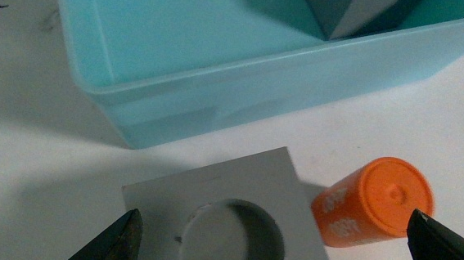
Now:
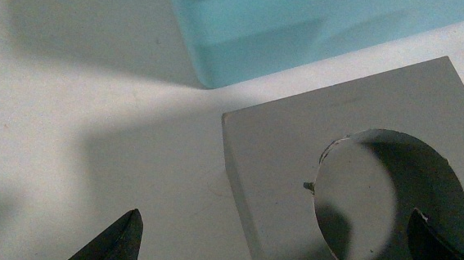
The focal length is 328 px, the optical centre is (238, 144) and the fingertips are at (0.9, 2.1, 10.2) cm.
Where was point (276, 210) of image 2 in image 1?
[152, 256]
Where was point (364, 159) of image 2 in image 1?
[227, 216]
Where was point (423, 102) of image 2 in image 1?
[265, 180]
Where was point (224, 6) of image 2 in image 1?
[133, 106]
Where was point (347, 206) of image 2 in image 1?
[210, 251]
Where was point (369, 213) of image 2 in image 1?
[227, 255]
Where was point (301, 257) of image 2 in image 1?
out of view
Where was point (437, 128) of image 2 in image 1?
[272, 199]
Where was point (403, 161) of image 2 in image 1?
[255, 217]
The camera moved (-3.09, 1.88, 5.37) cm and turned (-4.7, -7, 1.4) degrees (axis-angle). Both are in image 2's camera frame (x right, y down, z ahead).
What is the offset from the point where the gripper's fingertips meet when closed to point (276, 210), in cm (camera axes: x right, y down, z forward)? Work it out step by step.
Same point in image 1: (152, 256)
Lens distortion: small
Corrected for the turn = (152, 256) rotated by (4.7, 7, -1.4) degrees = (198, 226)
Disparity in x = 198 - 276 = -78 px
Pixels from centre = 198 - 238 = -40 px
Depth = (focal length * move right - pixels from centre * move ahead) / disparity = (328 * (-3.09) - (-40) * 5.37) / (-78) = (-1013.52 - (-214.8)) / (-78) = -798.72 / (-78) = 10.2 cm
Right of the camera = (x - centre x) * depth / focal length = (276 - 238) * 10.2 / 328 = 1.2 cm
Down from the camera = (y - centre y) * depth / focal length = (210 - 144) * 10.2 / 328 = 2.1 cm
From the fingertips = (right, down, depth) - fingertips = (1.2, 2.1, 10.2) - (0.9, 2.1, 10.2) = (0.3, 0.0, 0.0) cm
Between the fingers? yes
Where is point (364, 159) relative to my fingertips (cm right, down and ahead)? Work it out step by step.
Same point in image 1: (227, 216)
Lens distortion: small
Corrected for the turn = (227, 216) rotated by (4.7, 7, -1.4) degrees = (268, 188)
Disparity in x = 268 - 364 = -96 px
Pixels from centre = 268 - 238 = 30 px
Depth = (focal length * move right - pixels from centre * move ahead) / disparity = (328 * (-3.09) - 30 * 5.37) / (-96) = (-1013.52 - 161.1) / (-96) = -1174.62 / (-96) = 12.2 cm
Right of the camera = (x - centre x) * depth / focal length = (364 - 238) * 12.2 / 328 = 4.7 cm
Down from the camera = (y - centre y) * depth / focal length = (159 - 144) * 12.2 / 328 = 0.6 cm
From the fingertips = (right, down, depth) - fingertips = (4.7, 0.6, 12.2) - (0.9, 2.1, 10.2) = (3.8, -1.5, 2.0) cm
Between the fingers? no
